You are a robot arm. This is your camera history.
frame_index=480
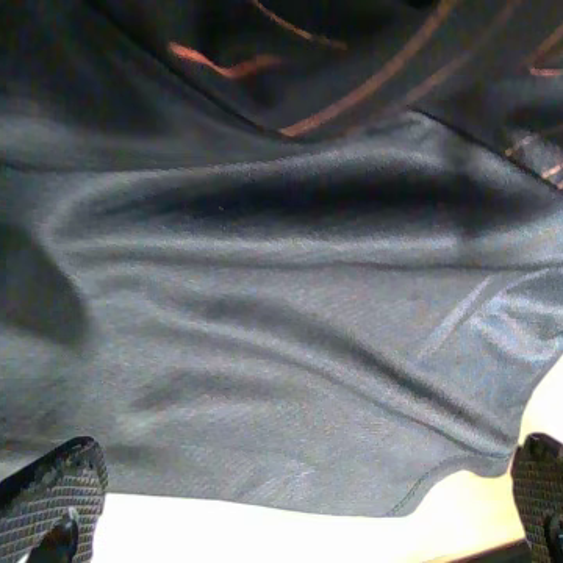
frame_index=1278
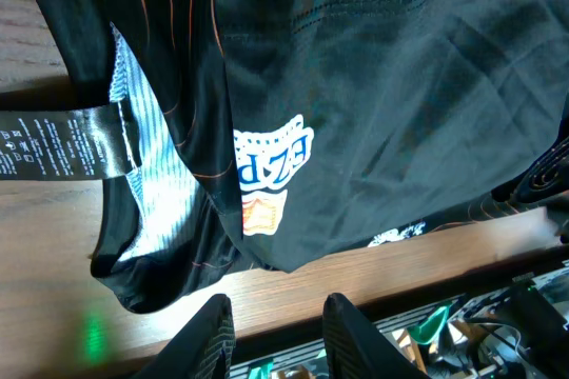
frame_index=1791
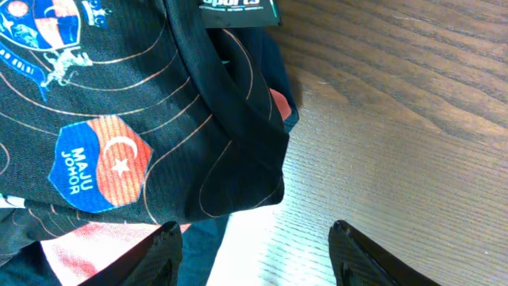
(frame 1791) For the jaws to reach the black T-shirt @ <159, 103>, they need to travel 4 cm left, 4 cm up and 3 cm forward.
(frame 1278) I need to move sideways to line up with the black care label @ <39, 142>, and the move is 8 cm left.
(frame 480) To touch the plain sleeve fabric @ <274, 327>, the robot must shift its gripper 1 cm left, 1 cm up and 4 cm forward.
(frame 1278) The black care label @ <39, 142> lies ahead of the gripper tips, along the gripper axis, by 4 cm.
